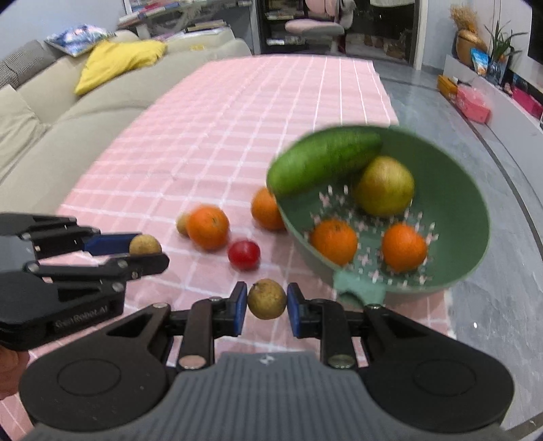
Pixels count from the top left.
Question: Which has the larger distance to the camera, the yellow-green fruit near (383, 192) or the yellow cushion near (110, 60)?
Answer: the yellow cushion

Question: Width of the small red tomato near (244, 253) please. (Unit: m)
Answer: 0.031 m

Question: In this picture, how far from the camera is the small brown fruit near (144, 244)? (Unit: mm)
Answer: 178 mm

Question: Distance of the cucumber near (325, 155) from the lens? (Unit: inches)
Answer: 7.1 in

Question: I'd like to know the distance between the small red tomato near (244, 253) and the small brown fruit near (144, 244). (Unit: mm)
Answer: 90 mm

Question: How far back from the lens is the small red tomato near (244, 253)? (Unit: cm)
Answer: 22.9 cm

